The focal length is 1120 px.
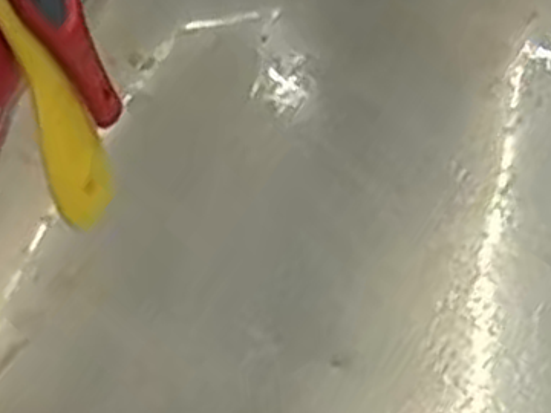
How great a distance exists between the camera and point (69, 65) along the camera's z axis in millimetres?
462

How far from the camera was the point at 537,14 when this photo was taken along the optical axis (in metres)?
0.845

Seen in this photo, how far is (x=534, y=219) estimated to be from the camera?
684 millimetres

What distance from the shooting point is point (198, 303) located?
24.82 inches

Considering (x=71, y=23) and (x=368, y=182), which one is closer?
(x=71, y=23)

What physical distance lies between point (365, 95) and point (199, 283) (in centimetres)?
21.6

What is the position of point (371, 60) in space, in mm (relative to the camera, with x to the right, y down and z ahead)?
(69, -105, 807)

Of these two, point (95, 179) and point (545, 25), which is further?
point (545, 25)

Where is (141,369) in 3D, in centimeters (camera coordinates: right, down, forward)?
(-7.1, 8.7, 59.7)

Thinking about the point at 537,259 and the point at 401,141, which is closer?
the point at 537,259

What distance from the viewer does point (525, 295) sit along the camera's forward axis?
2.092 ft

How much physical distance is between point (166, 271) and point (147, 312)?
3.2 centimetres

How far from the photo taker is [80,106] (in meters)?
0.467

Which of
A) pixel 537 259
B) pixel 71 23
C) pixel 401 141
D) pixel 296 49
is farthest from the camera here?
pixel 296 49

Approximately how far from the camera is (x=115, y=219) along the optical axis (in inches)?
26.80

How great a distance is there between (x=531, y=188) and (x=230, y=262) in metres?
0.200

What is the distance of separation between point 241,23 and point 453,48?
157mm

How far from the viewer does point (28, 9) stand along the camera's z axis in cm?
44.2

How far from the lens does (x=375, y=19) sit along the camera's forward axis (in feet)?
2.742

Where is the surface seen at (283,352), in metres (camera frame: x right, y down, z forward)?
(0.005, 0.078, 0.597)

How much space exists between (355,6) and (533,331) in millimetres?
331

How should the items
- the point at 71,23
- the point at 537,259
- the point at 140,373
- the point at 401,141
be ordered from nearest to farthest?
1. the point at 71,23
2. the point at 140,373
3. the point at 537,259
4. the point at 401,141

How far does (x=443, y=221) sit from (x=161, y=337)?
186mm
